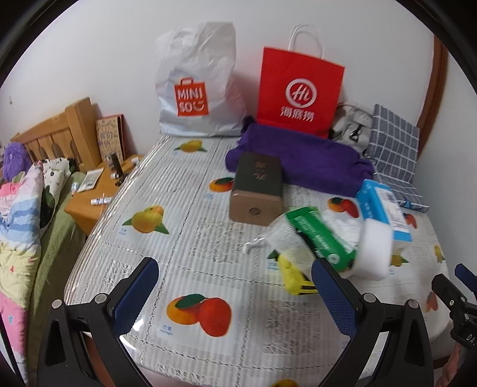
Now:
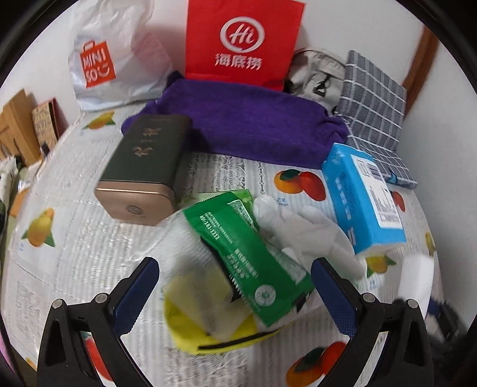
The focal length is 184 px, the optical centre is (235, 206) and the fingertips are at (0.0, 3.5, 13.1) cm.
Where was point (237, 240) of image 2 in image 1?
[317, 231]
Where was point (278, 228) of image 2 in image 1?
[335, 227]
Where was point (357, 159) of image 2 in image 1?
[379, 189]
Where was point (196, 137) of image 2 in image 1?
[280, 172]
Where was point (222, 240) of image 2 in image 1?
[309, 231]
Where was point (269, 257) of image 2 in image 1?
[334, 240]
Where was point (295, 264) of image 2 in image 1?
[346, 244]
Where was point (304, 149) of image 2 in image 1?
[345, 183]
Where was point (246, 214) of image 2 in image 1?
[320, 218]
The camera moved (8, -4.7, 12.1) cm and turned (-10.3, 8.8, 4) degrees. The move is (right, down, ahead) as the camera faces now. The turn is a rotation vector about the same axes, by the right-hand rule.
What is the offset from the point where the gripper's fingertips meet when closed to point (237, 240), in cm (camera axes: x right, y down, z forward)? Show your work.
In image 1: (317, 231)
Lens distortion: too large to triangulate
Estimated depth ≈ 14.9 cm
Right of the camera = (x − centre x) × depth / focal length = (237 − 235) × 14.9 / 184 = 0.2 cm
Down from the camera = (y − centre y) × depth / focal length = (240 − 206) × 14.9 / 184 = 2.8 cm
Offset = (right, down, depth) − fingertips = (0.2, 2.8, 14.9) − (0.0, 3.5, 13.1) = (0.2, -0.7, 1.8) cm
Would the fingertips close on that exact spot? no
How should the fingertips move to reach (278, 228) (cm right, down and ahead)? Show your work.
In image 1: (335, 227)
Lens distortion: noticeable, but triangulation still works here
With the camera's turn undone = (335, 227) rotated by (10.3, -8.8, -4) degrees = (301, 188)
Parallax in y = 188 − 228 = -40 px
Pixels from centre = 188 − 206 = -18 px
Depth = (focal length × move down − pixels from centre × move ahead) / parallax = (184 × (-4.7) − (-18) × 12.1) / (-40) = (-864.8 − (-217.8)) / (-40) = -647 / (-40) = 16.2 cm
Right of the camera = (x − centre x) × depth / focal length = (278 − 235) × 16.2 / 184 = 3.8 cm
Down from the camera = (y − centre y) × depth / focal length = (228 − 206) × 16.2 / 184 = 1.9 cm
Offset = (right, down, depth) − fingertips = (3.8, 1.9, 16.2) − (0.0, 3.5, 13.1) = (3.8, -1.6, 3.1) cm
Would the fingertips close on that exact spot? no
